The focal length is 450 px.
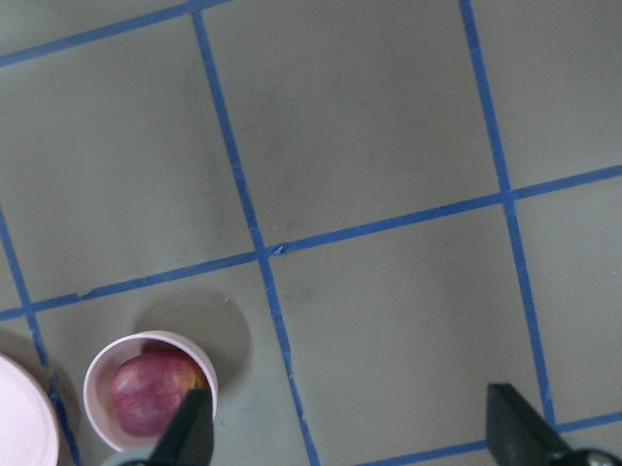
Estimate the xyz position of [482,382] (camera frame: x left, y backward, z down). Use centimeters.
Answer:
(-16.5, -43.8, 14.3)

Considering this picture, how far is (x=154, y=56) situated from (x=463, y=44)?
28.0 centimetres

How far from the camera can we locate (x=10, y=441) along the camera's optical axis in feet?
1.522

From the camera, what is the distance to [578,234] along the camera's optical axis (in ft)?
1.366

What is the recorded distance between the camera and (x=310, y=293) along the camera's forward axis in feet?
1.424

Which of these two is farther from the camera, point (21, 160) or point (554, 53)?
point (21, 160)

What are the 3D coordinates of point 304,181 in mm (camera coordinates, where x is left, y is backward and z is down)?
(7, -422, -50)

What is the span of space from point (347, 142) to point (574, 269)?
0.243 metres

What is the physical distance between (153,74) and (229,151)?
0.100 m

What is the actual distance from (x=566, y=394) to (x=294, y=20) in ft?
1.432

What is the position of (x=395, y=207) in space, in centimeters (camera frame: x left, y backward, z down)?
(-7.7, -42.1, -2.6)

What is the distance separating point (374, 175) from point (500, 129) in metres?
0.120

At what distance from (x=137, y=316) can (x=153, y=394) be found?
92 mm

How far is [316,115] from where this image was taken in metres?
0.414

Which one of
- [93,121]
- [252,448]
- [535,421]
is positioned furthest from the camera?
[252,448]

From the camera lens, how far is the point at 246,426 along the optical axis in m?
0.455

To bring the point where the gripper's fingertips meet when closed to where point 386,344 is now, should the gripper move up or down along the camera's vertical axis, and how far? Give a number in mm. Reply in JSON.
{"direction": "down", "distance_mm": 48}

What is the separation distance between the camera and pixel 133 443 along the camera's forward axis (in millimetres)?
414

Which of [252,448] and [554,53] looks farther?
[252,448]

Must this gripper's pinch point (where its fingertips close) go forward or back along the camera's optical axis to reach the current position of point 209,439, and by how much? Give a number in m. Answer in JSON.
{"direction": "back", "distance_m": 0.019}

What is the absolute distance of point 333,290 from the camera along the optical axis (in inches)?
17.04

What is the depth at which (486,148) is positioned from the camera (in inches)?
16.18

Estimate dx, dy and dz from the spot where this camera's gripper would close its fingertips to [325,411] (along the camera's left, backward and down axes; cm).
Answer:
(-0.1, -28.8, 11.8)

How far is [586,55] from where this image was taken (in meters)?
0.397

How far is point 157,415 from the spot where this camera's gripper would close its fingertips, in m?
0.281

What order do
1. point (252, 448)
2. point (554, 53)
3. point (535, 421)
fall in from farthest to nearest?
point (252, 448) > point (554, 53) > point (535, 421)
